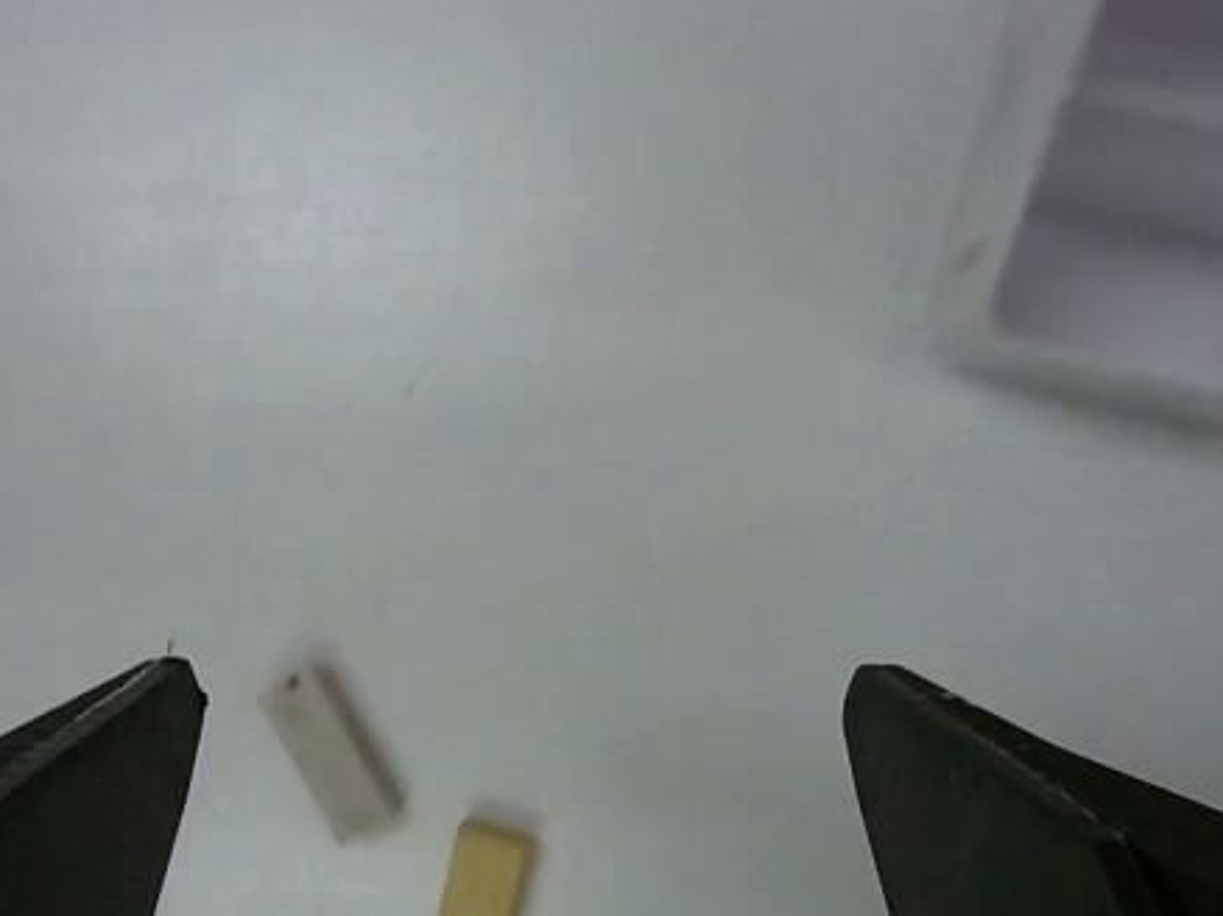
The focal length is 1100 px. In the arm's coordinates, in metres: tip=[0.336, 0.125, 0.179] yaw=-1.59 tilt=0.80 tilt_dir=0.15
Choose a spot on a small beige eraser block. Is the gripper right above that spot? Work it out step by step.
Small beige eraser block: pixel (330, 747)
Spot straight below the gripper: (626, 561)
Offset right in the picture ≈ -0.090 m
Offset up in the picture ≈ -0.058 m
Picture right, in the arm's axes = (cos(yaw), sin(yaw)) = (cos(-1.59), sin(-1.59)) = (-0.019, -1.000)
Picture up, in the arm's axes = (-sin(yaw), cos(yaw)) = (1.000, -0.019)
Move = offset right × picture right + offset up × picture up = -0.090 × (-0.019, -1.000) + (-0.058) × (1.000, -0.019) = (-0.056, 0.091) m
Target = tip + move = (0.336, 0.125) + (-0.056, 0.091) = (0.280, 0.216) m
Distance to move = √((-0.056)² + 0.091²) = 0.107 m
Lined up (within 0.02 m)? 0.107 ≥ 0.02, so no
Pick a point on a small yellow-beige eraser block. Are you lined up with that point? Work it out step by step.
Small yellow-beige eraser block: pixel (490, 858)
Spot straight below the gripper: (626, 561)
Offset right in the picture ≈ -0.039 m
Offset up in the picture ≈ -0.088 m
Picture right, in the arm's axes = (cos(yaw), sin(yaw)) = (cos(-1.59), sin(-1.59)) = (-0.019, -1.000)
Picture up, in the arm's axes = (-sin(yaw), cos(yaw)) = (1.000, -0.019)
Move = offset right × picture right + offset up × picture up = -0.039 × (-0.019, -1.000) + (-0.088) × (1.000, -0.019) = (-0.087, 0.041) m
Target = tip + move = (0.336, 0.125) + (-0.087, 0.041) = (0.249, 0.166) m
Distance to move = √((-0.087)² + 0.041²) = 0.096 m
Lined up (within 0.02 m)? 0.096 ≥ 0.02, so no
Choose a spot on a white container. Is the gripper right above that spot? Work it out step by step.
White container: pixel (1185, 222)
Spot straight below the gripper: (626, 561)
Offset right in the picture ≈ 0.140 m
Offset up in the picture ≈ 0.088 m
Picture right, in the arm's axes = (cos(yaw), sin(yaw)) = (cos(-1.59), sin(-1.59)) = (-0.019, -1.000)
Picture up, in the arm's axes = (-sin(yaw), cos(yaw)) = (1.000, -0.019)
Move = offset right × picture right + offset up × picture up = 0.140 × (-0.019, -1.000) + 0.088 × (1.000, -0.019) = (0.085, -0.142) m
Target = tip + move = (0.336, 0.125) + (0.085, -0.142) = (0.421, -0.017) m
Distance to move = √(0.085² + (-0.142)²) = 0.165 m
Lined up (within 0.02 m)? 0.165 ≥ 0.02, so no
